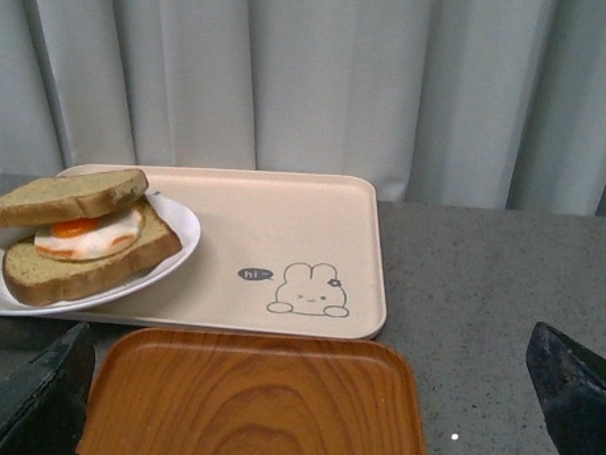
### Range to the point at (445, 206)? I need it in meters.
Estimated at 0.595 meters.

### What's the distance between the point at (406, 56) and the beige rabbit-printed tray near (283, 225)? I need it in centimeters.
Around 20.9 centimeters, point to point.

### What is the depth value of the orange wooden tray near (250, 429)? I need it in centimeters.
Around 34.2 centimeters.

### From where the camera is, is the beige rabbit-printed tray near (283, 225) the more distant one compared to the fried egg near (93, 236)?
yes

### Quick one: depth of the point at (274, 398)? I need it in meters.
About 0.365 meters from the camera.

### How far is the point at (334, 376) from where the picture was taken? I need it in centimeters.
38.3 centimeters.

